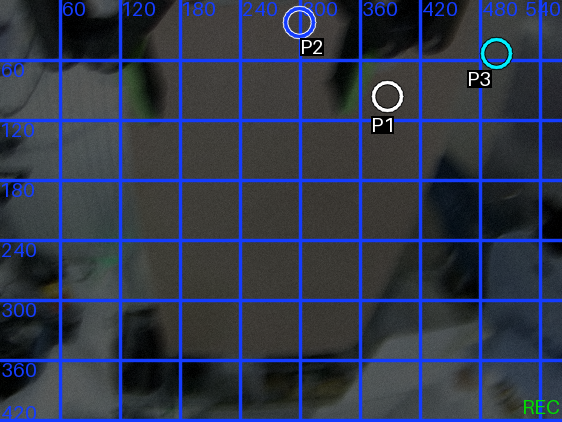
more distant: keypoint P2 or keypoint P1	keypoint P1
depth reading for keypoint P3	130.4 cm
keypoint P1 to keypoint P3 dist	141.1 cm
